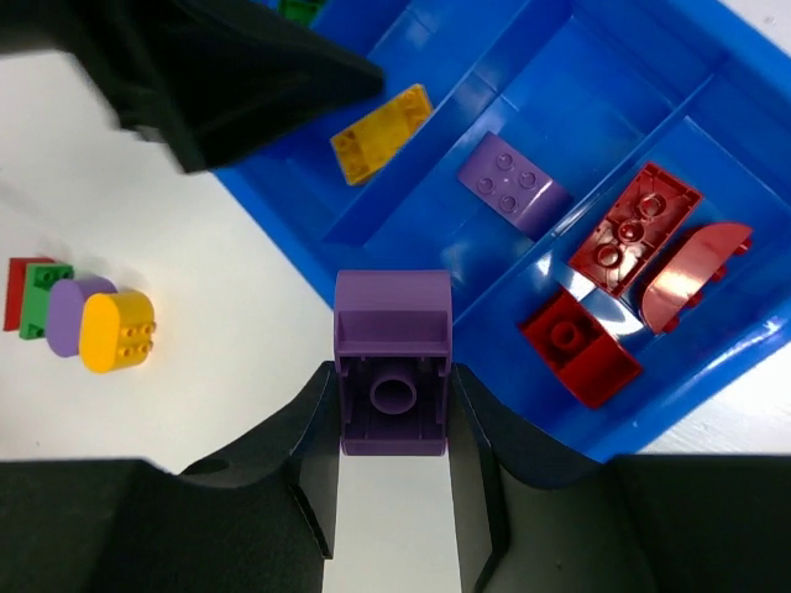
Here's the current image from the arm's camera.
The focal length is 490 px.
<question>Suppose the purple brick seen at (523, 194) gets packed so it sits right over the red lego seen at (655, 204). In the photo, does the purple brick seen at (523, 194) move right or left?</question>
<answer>right</answer>
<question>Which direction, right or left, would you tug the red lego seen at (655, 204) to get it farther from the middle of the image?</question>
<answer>right</answer>
